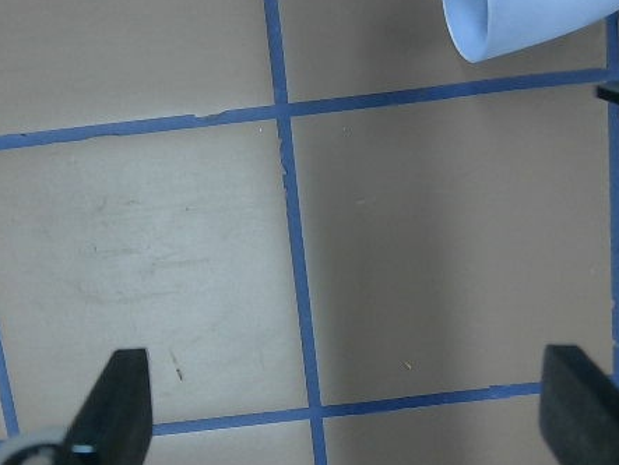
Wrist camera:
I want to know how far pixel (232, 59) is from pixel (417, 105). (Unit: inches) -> Approx. 5.4 in.
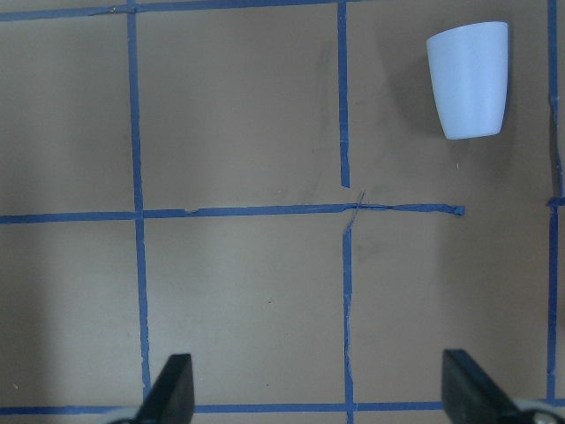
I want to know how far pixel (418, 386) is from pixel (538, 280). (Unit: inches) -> Approx. 7.4 in.
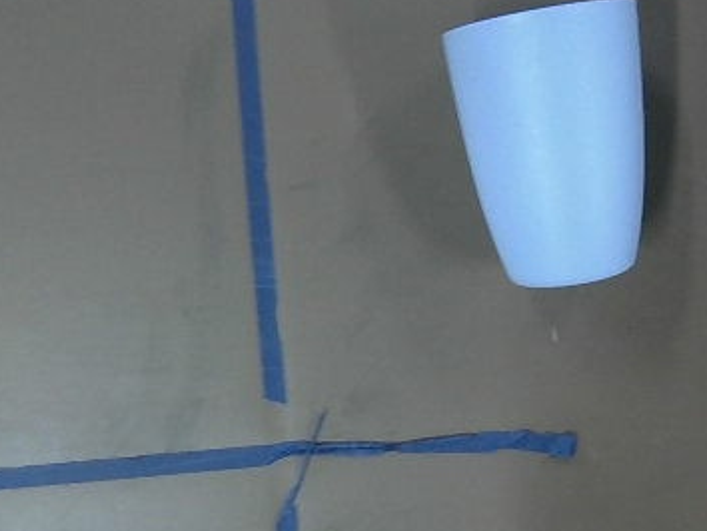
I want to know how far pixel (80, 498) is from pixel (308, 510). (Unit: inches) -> Approx. 4.1 in.
